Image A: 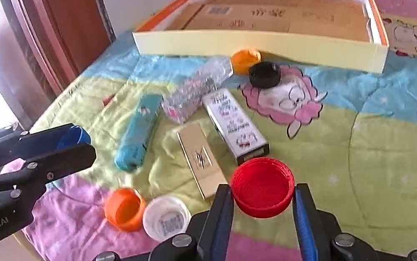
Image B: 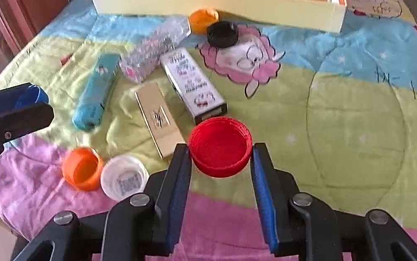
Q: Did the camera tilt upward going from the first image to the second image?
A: no
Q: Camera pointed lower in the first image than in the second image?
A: no
